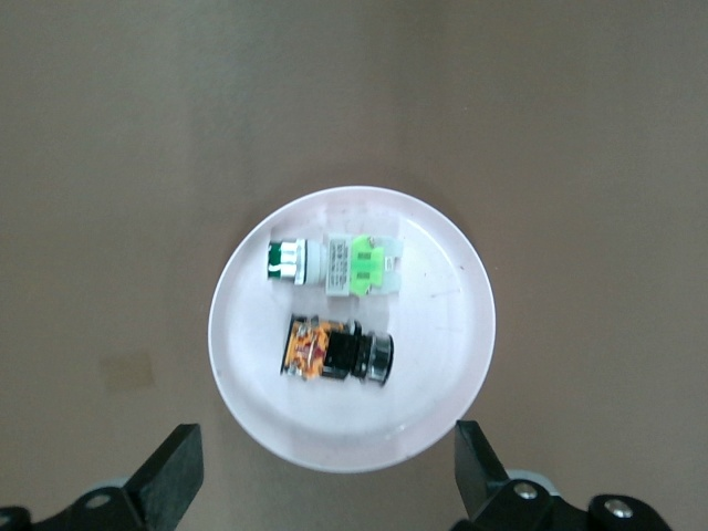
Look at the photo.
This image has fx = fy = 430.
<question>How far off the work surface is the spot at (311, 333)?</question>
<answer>Its height is 1.0 inches.</answer>
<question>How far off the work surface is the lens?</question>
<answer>The camera is at 11.0 inches.</answer>
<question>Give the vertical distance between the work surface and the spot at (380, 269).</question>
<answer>It's 1.1 inches up.</answer>
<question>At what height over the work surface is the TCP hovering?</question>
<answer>The tips are 4.8 inches up.</answer>
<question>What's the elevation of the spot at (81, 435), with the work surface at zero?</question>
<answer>Its height is 0.0 inches.</answer>
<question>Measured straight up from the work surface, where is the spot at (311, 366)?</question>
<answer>Its height is 1.1 inches.</answer>
